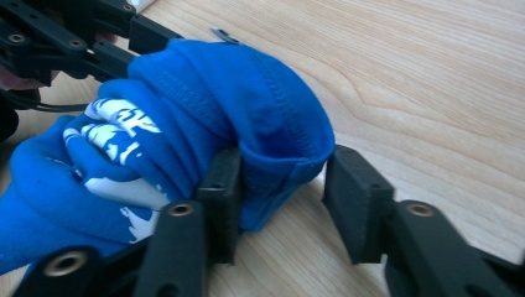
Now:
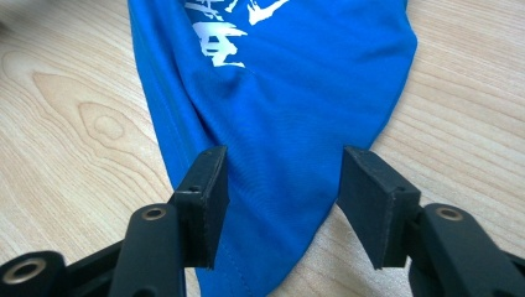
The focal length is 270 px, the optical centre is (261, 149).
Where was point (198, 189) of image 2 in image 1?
on the gripper
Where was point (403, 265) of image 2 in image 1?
on the gripper
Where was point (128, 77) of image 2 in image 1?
hidden
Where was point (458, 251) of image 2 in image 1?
on the gripper
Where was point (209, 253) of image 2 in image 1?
on the gripper
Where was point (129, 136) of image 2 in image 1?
hidden
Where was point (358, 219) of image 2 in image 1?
on the gripper
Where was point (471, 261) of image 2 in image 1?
on the gripper
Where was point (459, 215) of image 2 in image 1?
on the gripper
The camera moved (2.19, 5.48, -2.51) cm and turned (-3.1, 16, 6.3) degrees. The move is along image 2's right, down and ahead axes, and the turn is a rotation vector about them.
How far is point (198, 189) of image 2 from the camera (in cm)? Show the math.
Match in image 1: it moves with the camera, so can't triangulate
Estimated depth: about 7.1 cm
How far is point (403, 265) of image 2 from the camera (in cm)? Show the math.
Match in image 1: it moves with the camera, so can't triangulate
Estimated depth: about 7.5 cm
